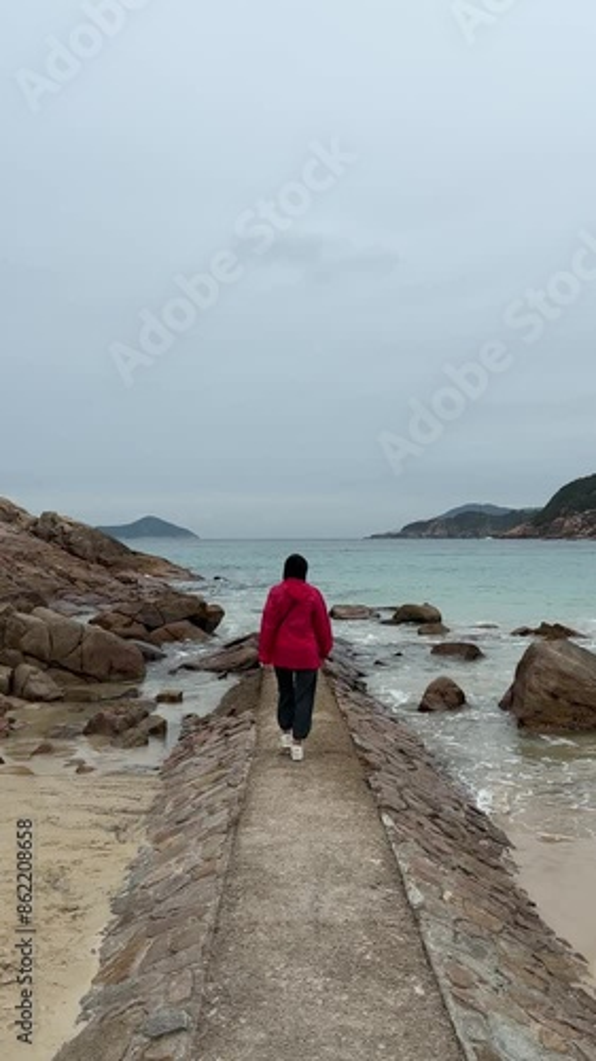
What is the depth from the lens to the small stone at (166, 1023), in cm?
436.7
